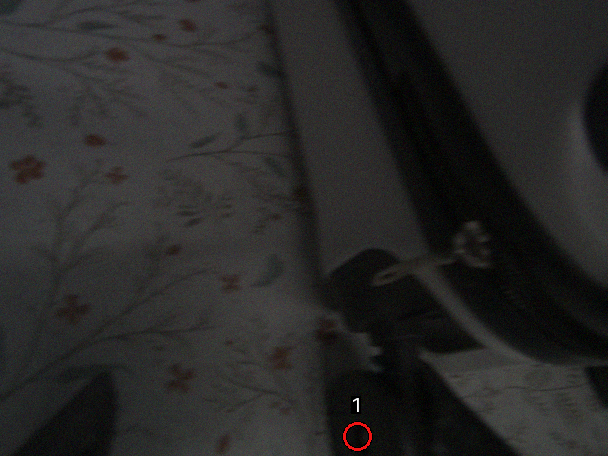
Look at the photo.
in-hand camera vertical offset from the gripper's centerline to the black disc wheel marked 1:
down by 3 inches
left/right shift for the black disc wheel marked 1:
right by 2 inches
